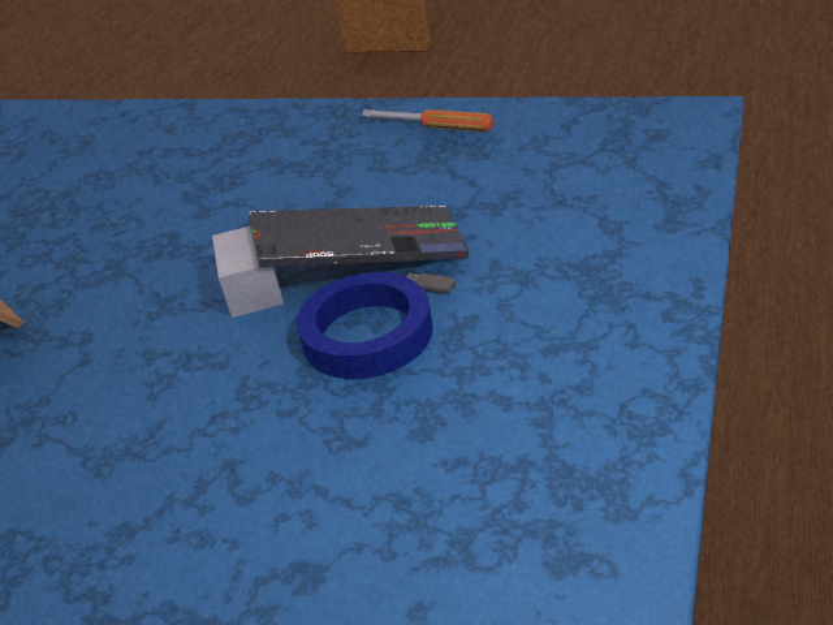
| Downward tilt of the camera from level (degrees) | 37 |
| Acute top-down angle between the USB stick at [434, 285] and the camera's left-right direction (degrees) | 26 |
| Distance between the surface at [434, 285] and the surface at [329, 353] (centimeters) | 12 |
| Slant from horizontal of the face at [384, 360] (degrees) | 90 |
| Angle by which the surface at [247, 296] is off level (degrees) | 90 |
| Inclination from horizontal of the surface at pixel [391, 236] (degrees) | 14 |
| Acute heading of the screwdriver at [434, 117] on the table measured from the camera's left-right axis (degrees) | 25 |
